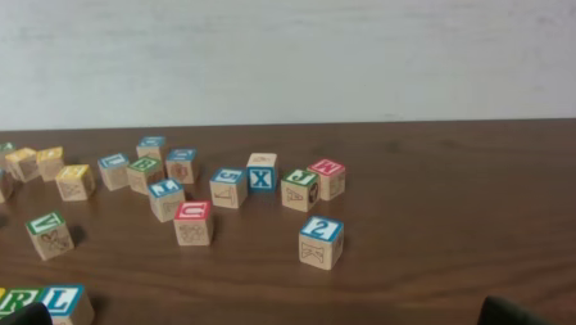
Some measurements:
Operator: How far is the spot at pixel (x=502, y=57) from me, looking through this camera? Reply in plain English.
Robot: Close to 58.5 centimeters.
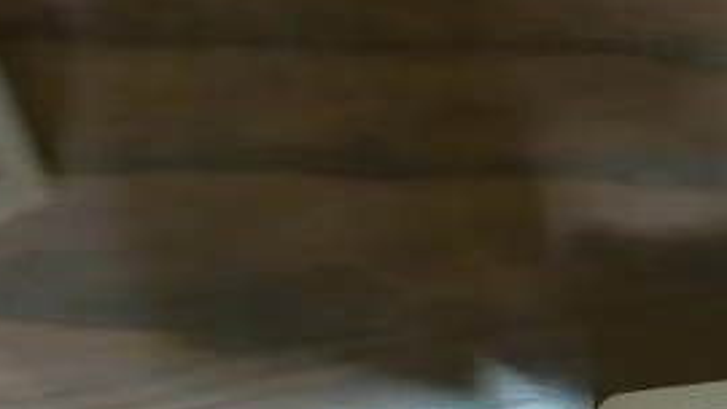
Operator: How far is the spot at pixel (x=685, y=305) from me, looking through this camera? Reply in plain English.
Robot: Close to 10.9 centimeters.
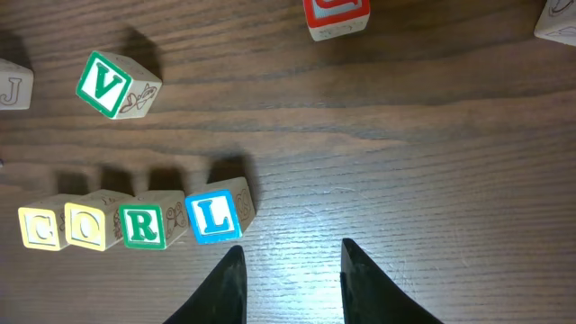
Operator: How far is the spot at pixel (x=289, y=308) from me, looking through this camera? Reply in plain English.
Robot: Close to 20.9 centimeters.
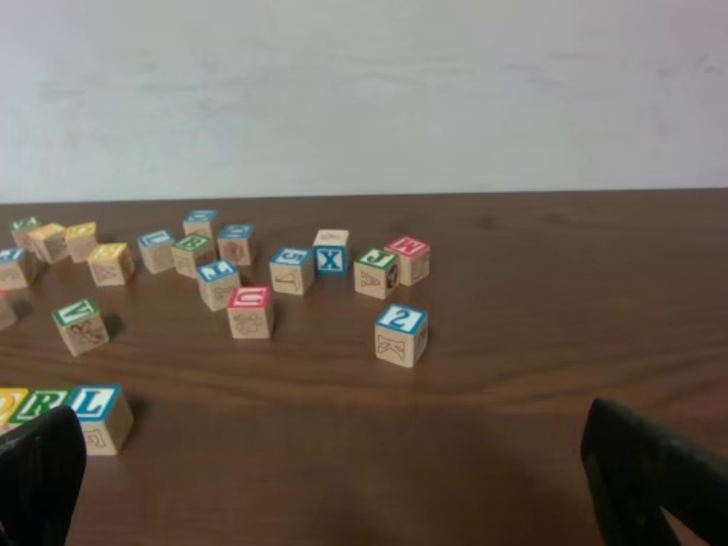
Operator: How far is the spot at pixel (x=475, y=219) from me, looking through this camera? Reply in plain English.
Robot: Close to 55.1 centimeters.
